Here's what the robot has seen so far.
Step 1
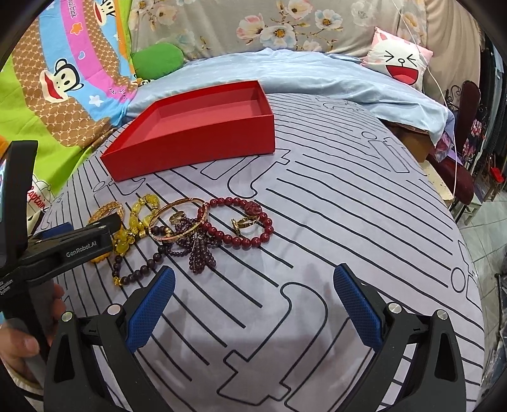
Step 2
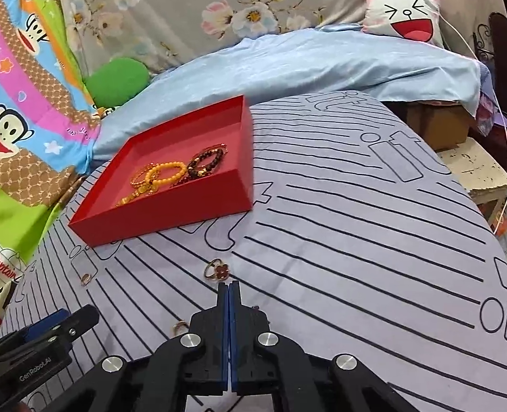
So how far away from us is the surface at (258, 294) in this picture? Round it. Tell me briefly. Maybe 7 inches.
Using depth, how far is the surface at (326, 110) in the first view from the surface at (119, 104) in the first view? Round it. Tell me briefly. 26 inches
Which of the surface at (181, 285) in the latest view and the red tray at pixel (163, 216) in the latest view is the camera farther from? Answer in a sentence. The red tray at pixel (163, 216) in the latest view lies farther out.
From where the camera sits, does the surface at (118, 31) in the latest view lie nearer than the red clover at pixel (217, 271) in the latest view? No.
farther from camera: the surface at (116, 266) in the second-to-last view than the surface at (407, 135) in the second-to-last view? No.
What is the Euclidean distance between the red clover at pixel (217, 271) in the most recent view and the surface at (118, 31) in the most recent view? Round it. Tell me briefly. About 55 inches.
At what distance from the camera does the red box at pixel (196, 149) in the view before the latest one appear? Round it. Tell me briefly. Roughly 9 inches from the viewpoint.
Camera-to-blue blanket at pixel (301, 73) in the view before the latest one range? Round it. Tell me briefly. Close to 19 inches.
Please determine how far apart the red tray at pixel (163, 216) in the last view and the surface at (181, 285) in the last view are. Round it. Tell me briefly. About 3 inches apart.
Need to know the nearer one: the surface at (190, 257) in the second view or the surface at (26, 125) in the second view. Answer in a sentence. Pretty sure it's the surface at (190, 257) in the second view.
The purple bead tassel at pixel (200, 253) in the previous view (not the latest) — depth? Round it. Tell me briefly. Approximately 6 inches.
